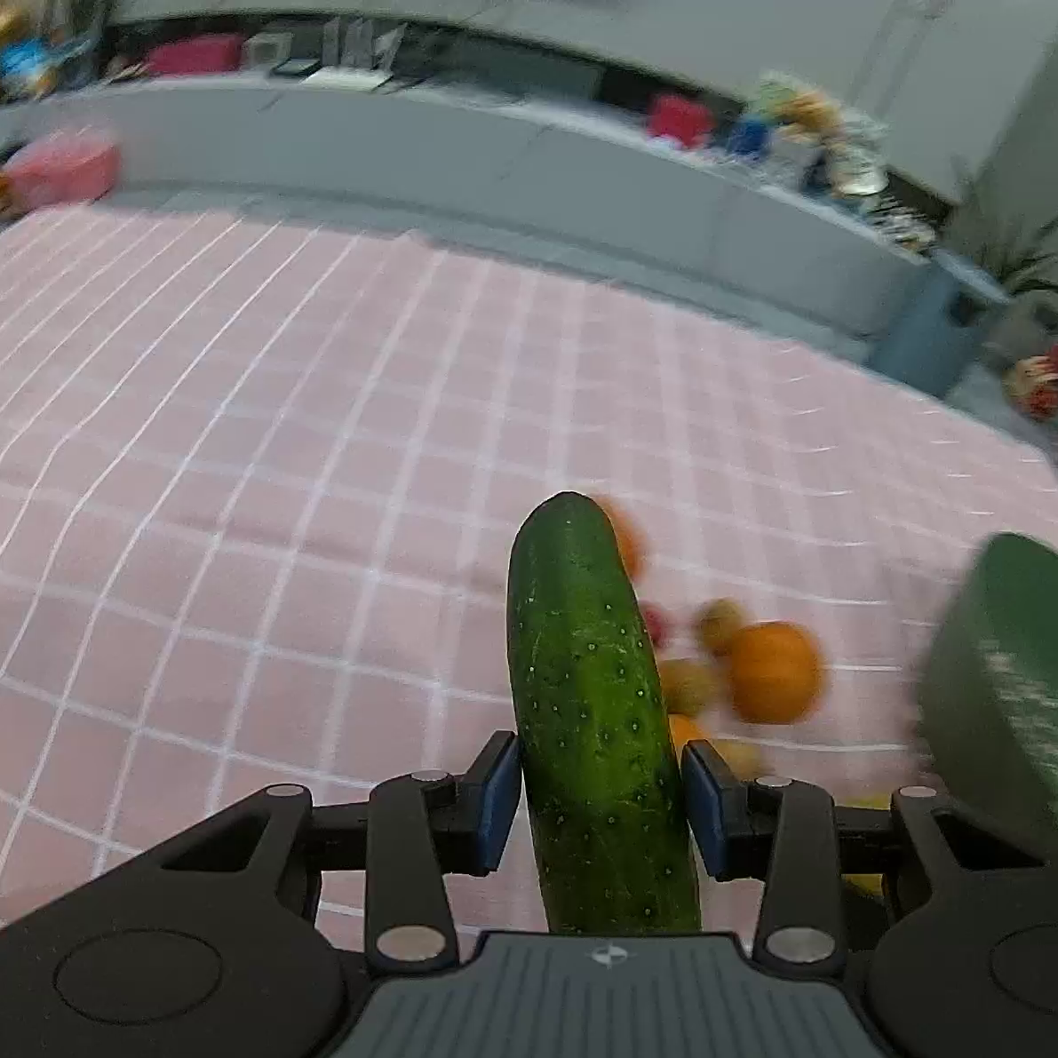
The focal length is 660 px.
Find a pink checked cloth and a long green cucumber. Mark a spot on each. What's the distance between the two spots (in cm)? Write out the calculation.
Pink checked cloth: at (249, 498), depth ~ 28.2 cm
Long green cucumber: at (591, 703), depth ~ 13.6 cm
Gap across the image ~ 18.1 cm
Depth gap = 28.2 - 13.6 = 14.6 cm
Total distance = sqrt(gap across the image**2 + depth gap**2) = sqrt(18.1**2 + 14.6**2) = 23.3 cm
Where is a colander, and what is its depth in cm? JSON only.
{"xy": [1048, 694], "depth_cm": 35.8}
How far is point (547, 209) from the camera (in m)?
1.450
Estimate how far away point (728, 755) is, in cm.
25.6
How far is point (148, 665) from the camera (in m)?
0.218
